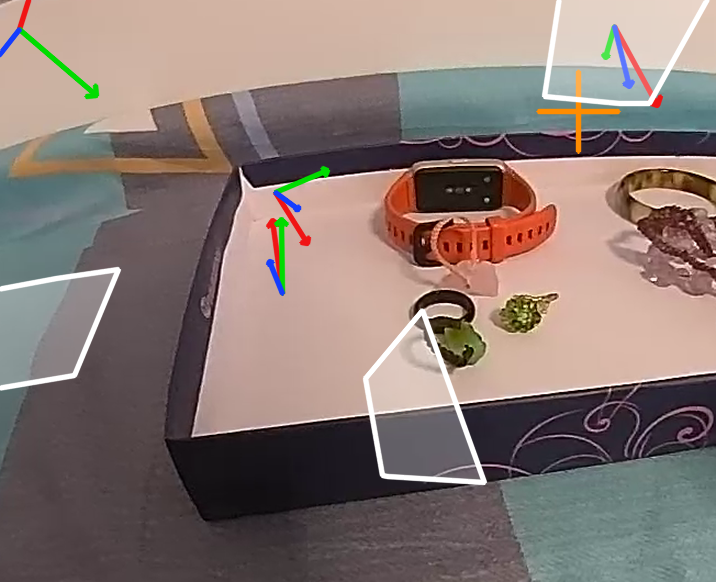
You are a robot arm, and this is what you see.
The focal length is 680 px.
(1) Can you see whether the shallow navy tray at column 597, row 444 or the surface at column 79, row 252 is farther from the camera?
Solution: the surface at column 79, row 252
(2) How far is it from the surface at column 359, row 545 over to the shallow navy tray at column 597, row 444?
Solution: 7.1 cm
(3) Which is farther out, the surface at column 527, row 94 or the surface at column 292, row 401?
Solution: the surface at column 527, row 94
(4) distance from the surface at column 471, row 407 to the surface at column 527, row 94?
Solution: 26.6 cm
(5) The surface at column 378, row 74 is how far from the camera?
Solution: 38.8 cm
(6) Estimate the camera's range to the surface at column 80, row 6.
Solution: 35.9 cm
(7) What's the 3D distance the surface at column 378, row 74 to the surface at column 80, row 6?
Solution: 18.7 cm
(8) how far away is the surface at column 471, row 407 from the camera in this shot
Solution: 16.3 cm
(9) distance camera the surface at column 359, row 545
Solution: 16.9 cm
